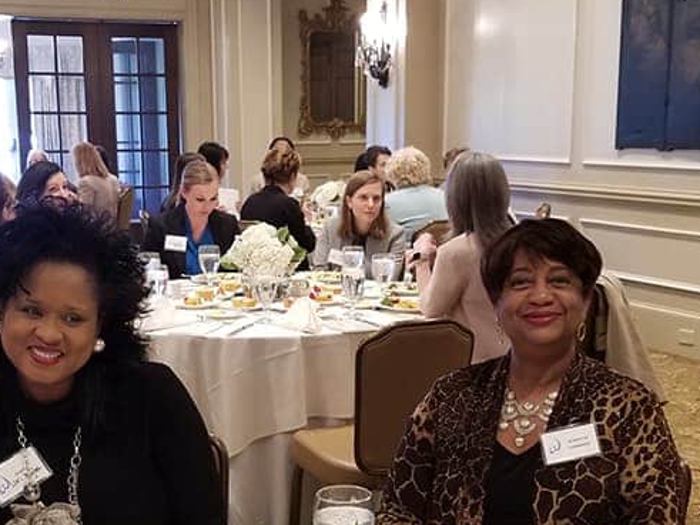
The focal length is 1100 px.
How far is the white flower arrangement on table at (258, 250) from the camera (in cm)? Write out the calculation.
Endpoints: (221, 257), (305, 257)
Actual size ≈ 35.5 cm
Size in pixels = 305 - 221 = 84 px
Distance from the camera = focal length * actual size / size in pixels = 1100 * 35.5 / 84 = 464.9 cm
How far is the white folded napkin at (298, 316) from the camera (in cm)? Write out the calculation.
Endpoints: (279, 320), (320, 320)
Actual size ≈ 15.5 cm
Size in pixels = 320 - 279 = 41 px
Distance from the camera = focal length * actual size / size in pixels = 1100 * 15.5 / 41 = 415.9 cm
